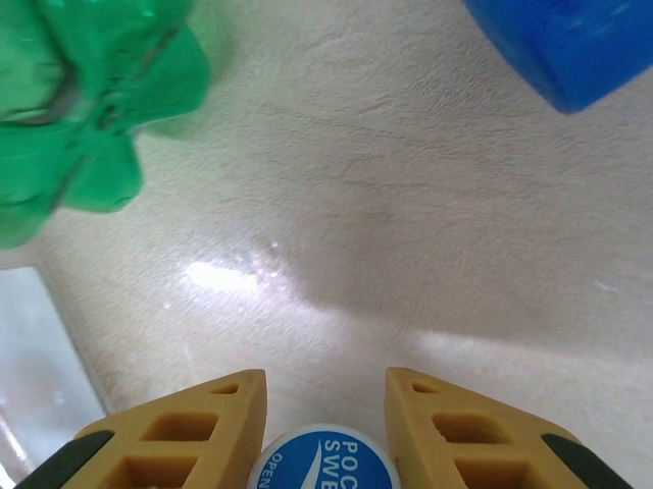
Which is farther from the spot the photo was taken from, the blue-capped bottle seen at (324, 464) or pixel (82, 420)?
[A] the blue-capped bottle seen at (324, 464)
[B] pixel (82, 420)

[B] pixel (82, 420)

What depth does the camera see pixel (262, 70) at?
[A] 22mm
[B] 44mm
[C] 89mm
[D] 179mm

[C] 89mm

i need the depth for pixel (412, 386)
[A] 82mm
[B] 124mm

[A] 82mm

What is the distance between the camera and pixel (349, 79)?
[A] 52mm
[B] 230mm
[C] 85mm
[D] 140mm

[C] 85mm

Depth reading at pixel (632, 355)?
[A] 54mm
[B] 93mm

[B] 93mm

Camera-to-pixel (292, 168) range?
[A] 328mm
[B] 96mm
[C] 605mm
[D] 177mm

[B] 96mm

